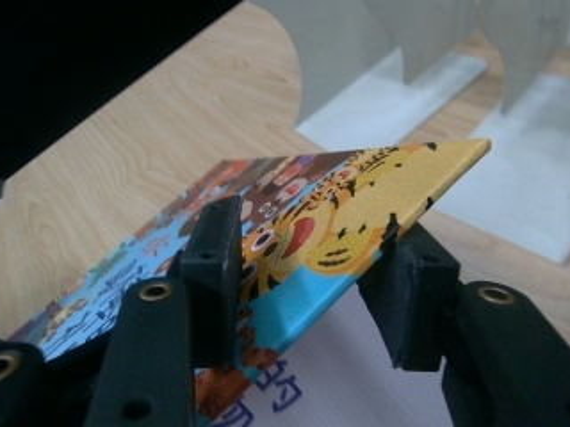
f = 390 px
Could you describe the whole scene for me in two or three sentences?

A black two-fingered gripper is holding a thin, colorful board or cover illustrated with cartoon animals, including a tiger. Beneath it is a pale page with purple writing, all on a light wood-grain surface. Pale upright dividers with white bases stand behind it, and a large black shape fills the upper left corner.

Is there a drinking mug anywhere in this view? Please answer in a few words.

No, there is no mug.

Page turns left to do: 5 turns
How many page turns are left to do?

There are 5 turns left to do.

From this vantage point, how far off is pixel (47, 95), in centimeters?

77.6 centimetres

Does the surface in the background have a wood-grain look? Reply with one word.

Yes

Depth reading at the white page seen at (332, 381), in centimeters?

19.2 centimetres

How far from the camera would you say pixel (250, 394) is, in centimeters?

20.2 centimetres

